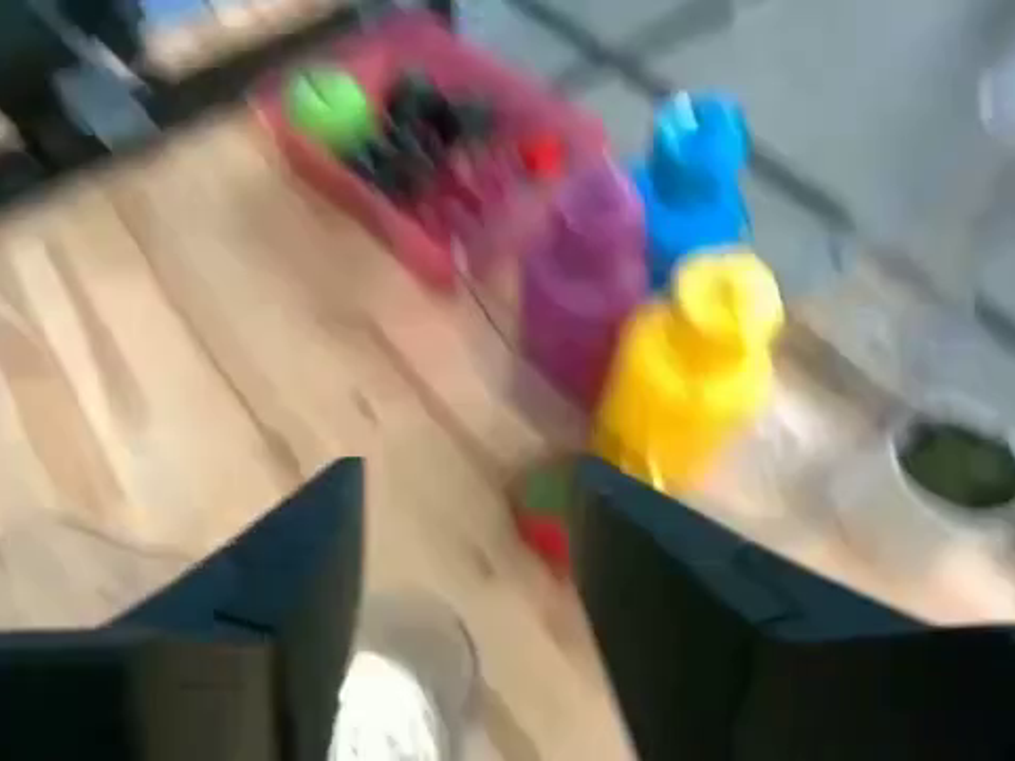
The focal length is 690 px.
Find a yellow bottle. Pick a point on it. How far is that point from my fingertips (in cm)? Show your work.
Where the fingertips would meet: at (481, 494), depth ~ 10.9 cm
Yellow bottle: at (692, 373), depth ~ 33.1 cm
Forward = object depth - fingertip depth = 33.1 - 10.9 = 22.2 cm
Right of the fingertips ~ 12.4 cm
Down from the fingertips ~ -2.0 cm
Distance = sqrt(forward**2 + right**2 + down**2) = sqrt(22.2**2 + 12.4**2 + (-2.0)**2) = 25.5 cm
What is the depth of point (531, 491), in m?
0.404
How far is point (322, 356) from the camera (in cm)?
52.8
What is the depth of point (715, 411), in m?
0.332
